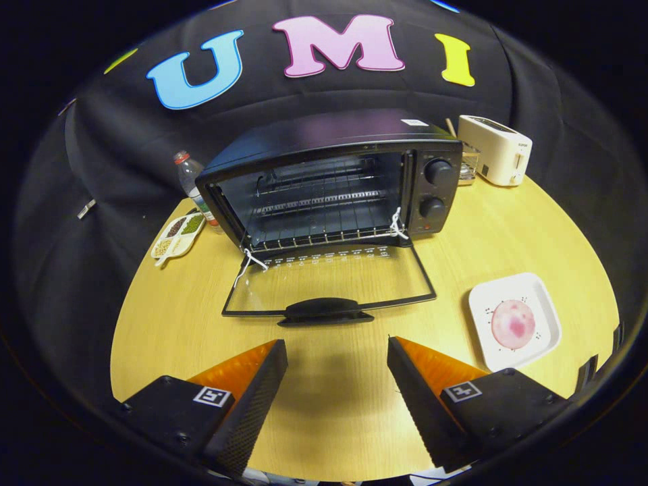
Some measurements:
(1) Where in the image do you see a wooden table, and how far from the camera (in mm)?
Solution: column 338, row 405, 197 mm
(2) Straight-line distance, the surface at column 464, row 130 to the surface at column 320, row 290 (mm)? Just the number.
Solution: 585
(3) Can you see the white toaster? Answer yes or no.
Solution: yes
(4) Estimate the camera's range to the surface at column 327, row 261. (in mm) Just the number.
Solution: 351
